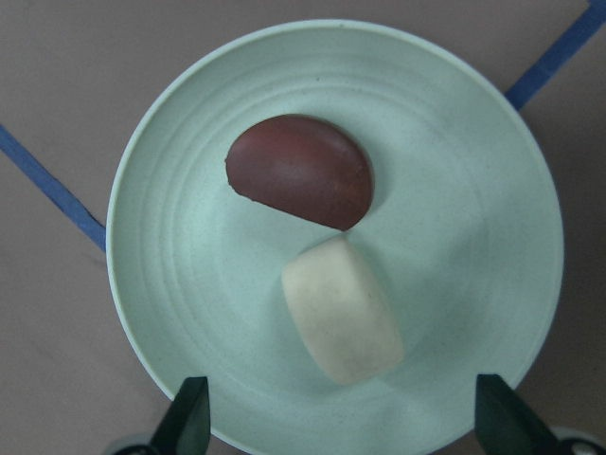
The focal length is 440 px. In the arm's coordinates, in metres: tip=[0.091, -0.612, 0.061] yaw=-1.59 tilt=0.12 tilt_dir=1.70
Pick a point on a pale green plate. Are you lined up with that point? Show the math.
Pale green plate: at (459, 234)
Going straight down, the gripper lands at: (342, 351)
Error right in the image ≈ 0.053 m
Error up in the image ≈ 0.049 m
Image right, in the arm's axes = (cos(yaw), sin(yaw)) = (cos(-1.59), sin(-1.59)) = (-0.019, -1.000)
Image up, in the arm's axes = (-sin(yaw), cos(yaw)) = (1.000, -0.019)
Move = error right × image right + error up × image up = 0.053 × (-0.019, -1.000) + 0.049 × (1.000, -0.019) = (0.048, -0.054) m
Target = tip + move = (0.091, -0.612) + (0.048, -0.054) = (0.139, -0.666) m
Distance to move = √(0.048² + (-0.054)²) = 0.072 m
Lined up (within 0.02 m)? 0.072 ≥ 0.02, so no
